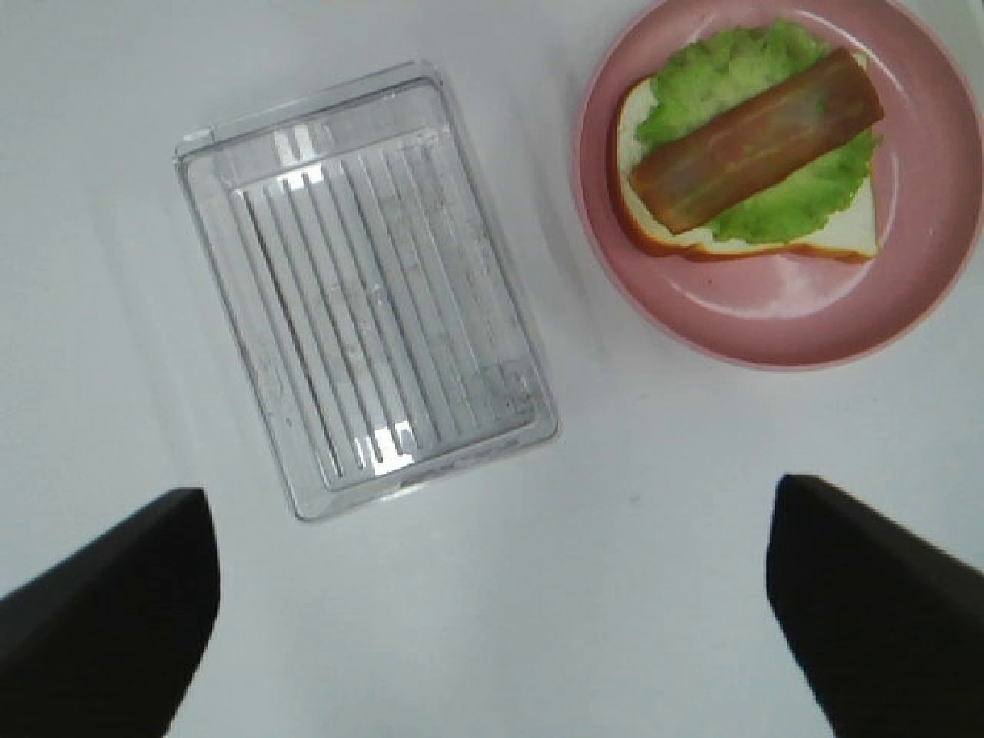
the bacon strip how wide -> 0.044 meters.
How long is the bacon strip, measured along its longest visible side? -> 0.123 meters.
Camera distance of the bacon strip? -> 0.378 meters.
